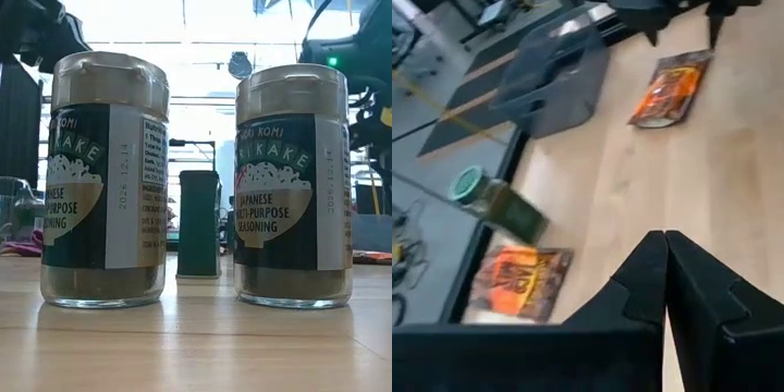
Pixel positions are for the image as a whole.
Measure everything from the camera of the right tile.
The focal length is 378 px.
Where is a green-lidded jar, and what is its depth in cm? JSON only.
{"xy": [494, 204], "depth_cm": 40.1}
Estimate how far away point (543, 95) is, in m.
0.514
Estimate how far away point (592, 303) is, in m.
0.065
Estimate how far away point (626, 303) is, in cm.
6.4
